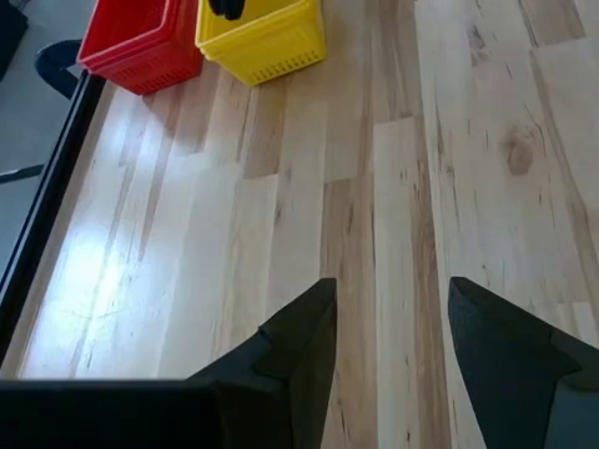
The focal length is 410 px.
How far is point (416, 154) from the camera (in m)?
0.328
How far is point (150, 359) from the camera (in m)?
0.326
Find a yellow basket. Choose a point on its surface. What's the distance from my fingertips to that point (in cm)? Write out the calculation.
Where the fingertips would meet: at (398, 299), depth ≈ 11.0 cm
Yellow basket: at (265, 44), depth ≈ 37.8 cm
Ahead = object depth - fingertip depth = 37.8 - 11.0 = 26.8 cm
Right of the fingertips ≈ -10.0 cm
Down from the fingertips ≈ -19.2 cm
Distance = √(ahead² + right² + down²) = √(26.8² + (-10.0)² + (-19.2)²) = 34.5 cm
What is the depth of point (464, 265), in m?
0.276
